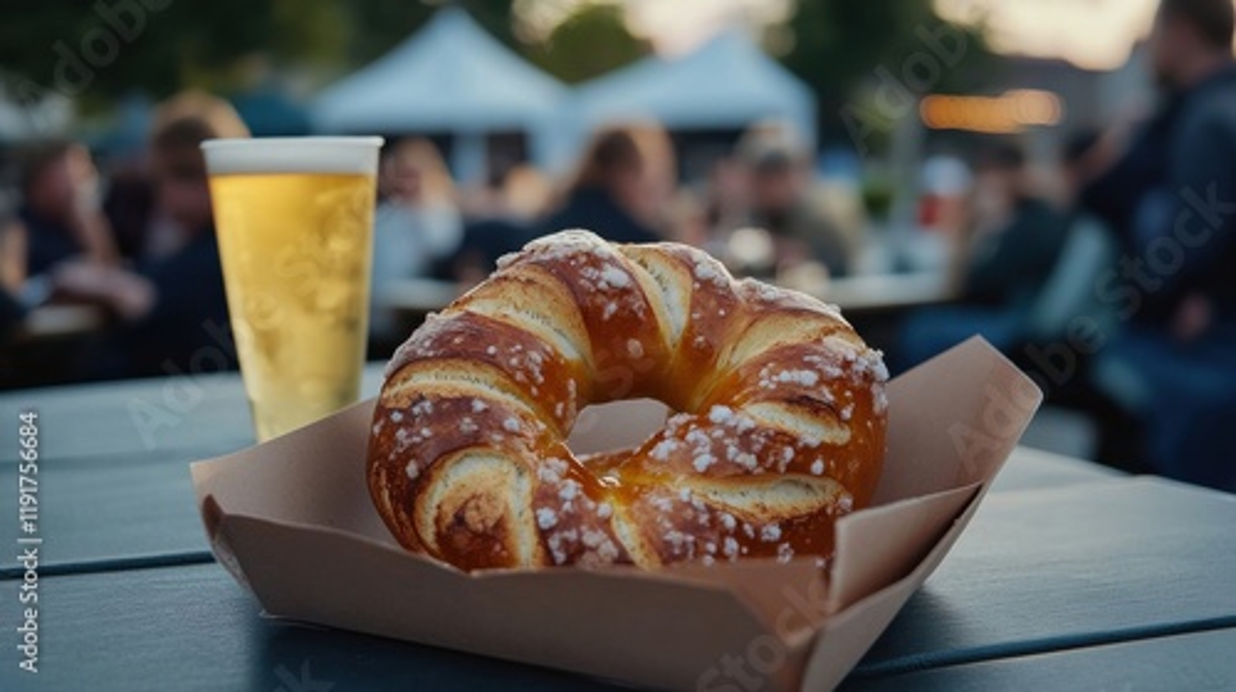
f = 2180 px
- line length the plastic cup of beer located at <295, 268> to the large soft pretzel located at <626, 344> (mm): 211
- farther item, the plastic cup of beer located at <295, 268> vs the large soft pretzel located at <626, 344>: plastic cup of beer
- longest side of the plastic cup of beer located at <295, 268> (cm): 12.6
